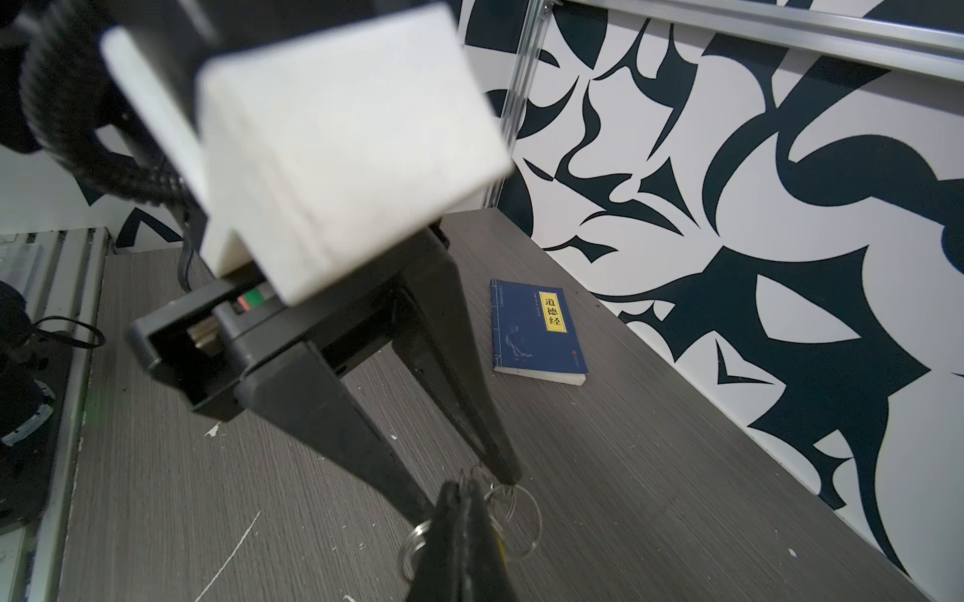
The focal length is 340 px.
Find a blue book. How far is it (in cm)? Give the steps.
Pixel: (537, 349)
Opposite edges: (492, 326), (577, 337)
Span in the image = √((577 - 492)² + (337 - 326)²) = 86 px
Actual span ≈ 13.2 cm
Distance = focal length · actual span / span in the image = 340 · 13.2 / 86 = 52.2 cm
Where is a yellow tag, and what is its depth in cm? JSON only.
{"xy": [550, 302], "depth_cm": 57.3}
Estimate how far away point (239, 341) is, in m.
0.090
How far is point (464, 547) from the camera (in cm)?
7.0
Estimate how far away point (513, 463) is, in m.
0.122
